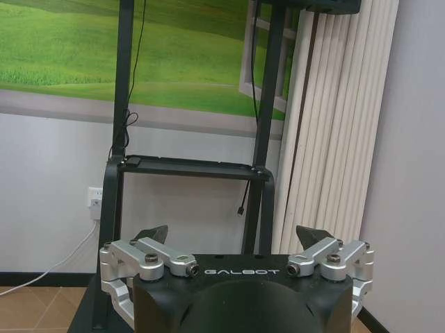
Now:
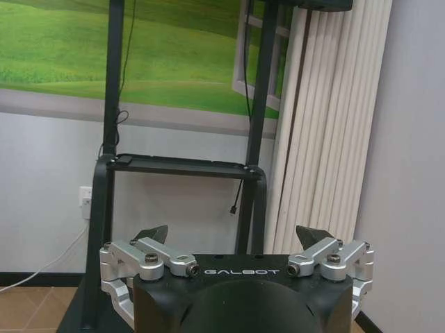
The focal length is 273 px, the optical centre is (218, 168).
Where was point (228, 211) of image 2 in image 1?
[235, 213]
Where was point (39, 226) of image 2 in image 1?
[48, 227]
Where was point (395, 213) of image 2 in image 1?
[402, 214]
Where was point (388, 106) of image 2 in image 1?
[394, 108]
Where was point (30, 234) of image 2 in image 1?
[39, 235]
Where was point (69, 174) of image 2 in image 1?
[78, 175]
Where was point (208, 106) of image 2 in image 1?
[216, 108]
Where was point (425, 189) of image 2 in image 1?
[432, 190]
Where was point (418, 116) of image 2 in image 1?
[425, 117]
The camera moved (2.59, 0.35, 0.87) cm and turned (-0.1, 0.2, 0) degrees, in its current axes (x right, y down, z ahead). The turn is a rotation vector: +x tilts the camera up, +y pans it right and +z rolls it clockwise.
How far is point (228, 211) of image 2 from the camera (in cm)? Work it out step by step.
In image 1: (235, 213)
Lens distortion: small
Without the rotation = (235, 213) rotated by (0.1, -0.2, 0) degrees = (234, 213)
Parallax in x = 234 − 228 = 6 px, too small to triangulate
Depth ≈ 118.4 cm
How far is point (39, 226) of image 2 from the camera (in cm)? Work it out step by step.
In image 1: (48, 227)
Lens distortion: small
Without the rotation = (48, 227) rotated by (0.1, -0.2, 0) degrees = (47, 227)
Parallax in x = 47 − 39 = 8 px, too small to triangulate
Depth ≈ 107.4 cm
